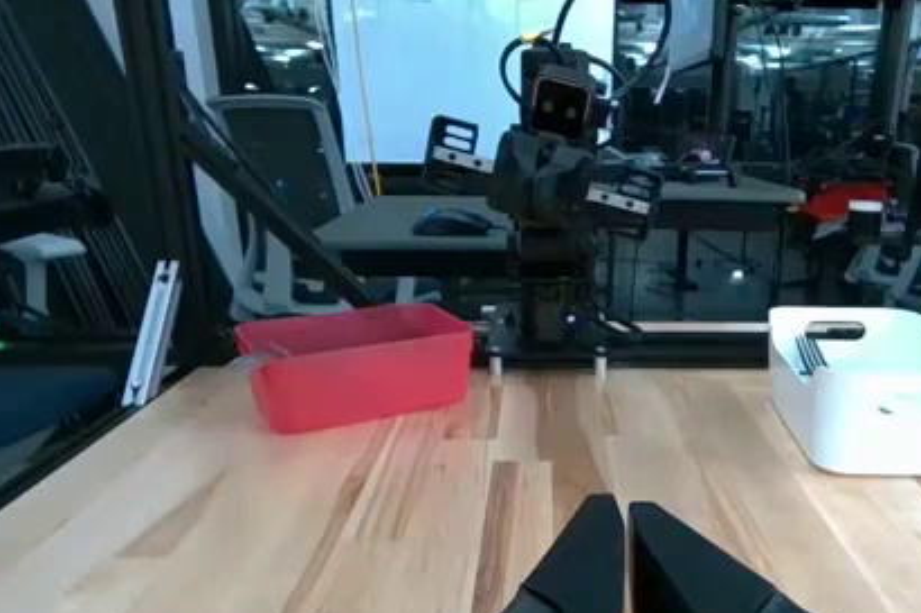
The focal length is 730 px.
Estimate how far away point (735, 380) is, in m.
0.734
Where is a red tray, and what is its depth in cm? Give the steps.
Position in the image: (365, 364)
Opposite edges: (249, 380), (470, 352)
Size in pixels = √((470 − 249)² + (380 − 352)²) = 223 px
Physical size ≈ 18.3 cm
Depth = focal length × physical size / size in pixels = 730 × 18.3 / 223 = 59.9 cm
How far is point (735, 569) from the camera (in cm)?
8.0
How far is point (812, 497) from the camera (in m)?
0.509
